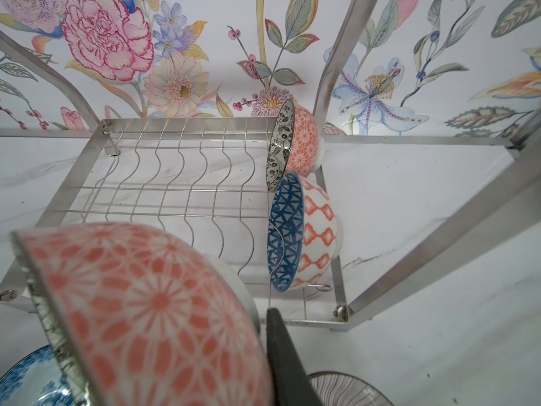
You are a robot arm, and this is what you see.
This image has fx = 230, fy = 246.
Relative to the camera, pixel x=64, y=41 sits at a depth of 0.340 m.
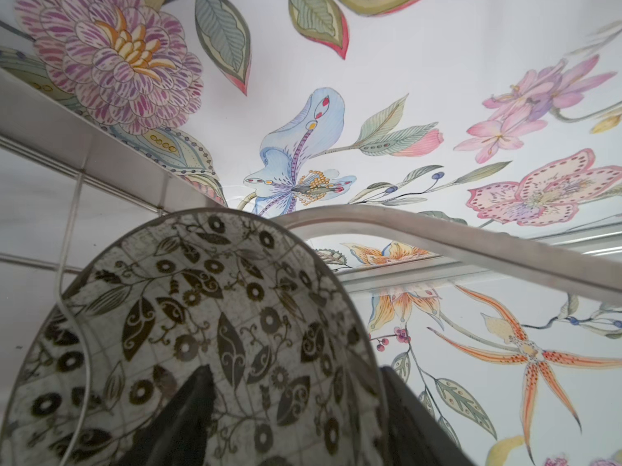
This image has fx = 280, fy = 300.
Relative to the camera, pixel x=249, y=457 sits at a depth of 0.109 m.
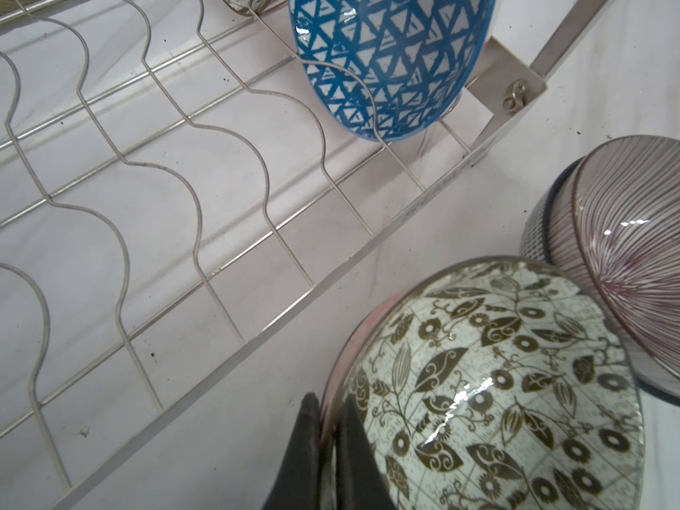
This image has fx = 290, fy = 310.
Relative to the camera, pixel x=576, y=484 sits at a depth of 0.116 m.
